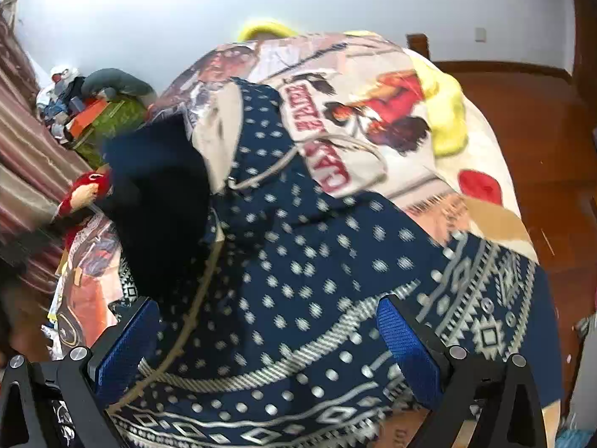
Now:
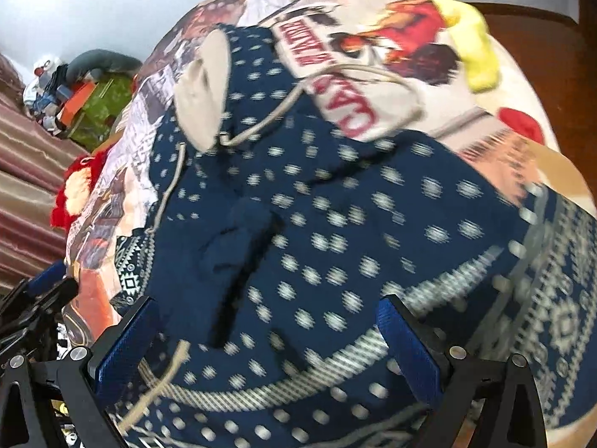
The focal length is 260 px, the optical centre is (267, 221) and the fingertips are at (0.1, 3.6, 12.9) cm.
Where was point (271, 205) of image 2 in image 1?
[263, 238]
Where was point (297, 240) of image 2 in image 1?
[279, 265]
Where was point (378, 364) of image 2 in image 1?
[332, 354]
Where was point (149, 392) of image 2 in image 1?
[145, 379]
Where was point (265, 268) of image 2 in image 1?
[253, 284]
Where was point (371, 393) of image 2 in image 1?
[326, 377]
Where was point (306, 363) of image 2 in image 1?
[280, 354]
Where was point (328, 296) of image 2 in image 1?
[299, 306]
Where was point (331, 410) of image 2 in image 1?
[296, 390]
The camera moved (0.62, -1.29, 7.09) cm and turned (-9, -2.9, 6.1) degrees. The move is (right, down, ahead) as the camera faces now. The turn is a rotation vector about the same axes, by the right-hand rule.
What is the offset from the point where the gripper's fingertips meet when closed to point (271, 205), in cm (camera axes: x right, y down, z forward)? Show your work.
Same point in image 1: (263, 238)
Lens distortion: small
Corrected for the turn = (263, 238) rotated by (9, 2.9, -6.1) degrees = (276, 197)
Disparity in y = 197 - 205 = -8 px, too small to triangulate
Depth ≈ 23.5 cm
Right of the camera = (x - centre x) × depth / focal length = (271 - 267) × 23.5 / 260 = 0.4 cm
Down from the camera = (y - centre y) × depth / focal length = (205 - 221) × 23.5 / 260 = -1.4 cm
From the fingertips = (right, down, depth) - fingertips = (0.4, -1.4, 23.5) - (0.1, 3.6, 12.9) = (0.3, -5.0, 10.6) cm
Is that point where the fingertips would close? no
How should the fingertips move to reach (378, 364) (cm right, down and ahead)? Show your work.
Same point in image 1: (332, 354)
Lens distortion: too large to triangulate
Depth ≈ 12.7 cm
Right of the camera ≈ 6.6 cm
Down from the camera ≈ 8.5 cm
From the fingertips = (right, down, depth) - fingertips = (6.6, 8.5, 12.7) - (0.1, 3.6, 12.9) = (6.5, 4.9, -0.2) cm
Is that point where the fingertips would close? no
